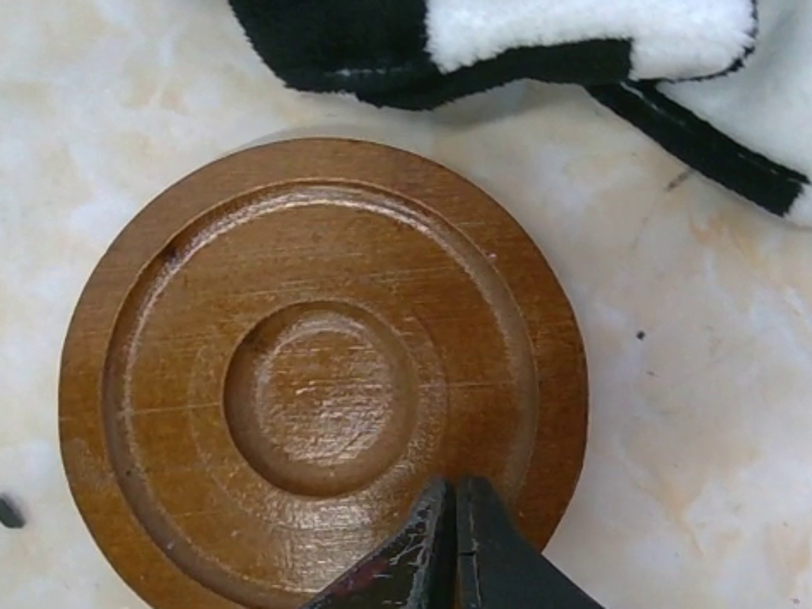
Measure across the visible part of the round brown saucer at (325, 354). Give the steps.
Real size ≈ 10.9 cm
Edge pixels: (61, 440), (565, 299)
Size in pixels = sqrt((565 - 61)^2 + (440 - 299)^2) = 523 px
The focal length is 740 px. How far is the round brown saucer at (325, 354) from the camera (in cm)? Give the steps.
Depth = focal length * real size / size in pixels = 740 * 10.9 / 523 = 15.4 cm
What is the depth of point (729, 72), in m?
0.135
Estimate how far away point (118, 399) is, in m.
0.155
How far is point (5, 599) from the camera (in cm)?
16.2
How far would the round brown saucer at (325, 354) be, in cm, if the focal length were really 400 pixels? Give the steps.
Depth = focal length * real size / size in pixels = 400 * 10.9 / 523 = 8.3 cm
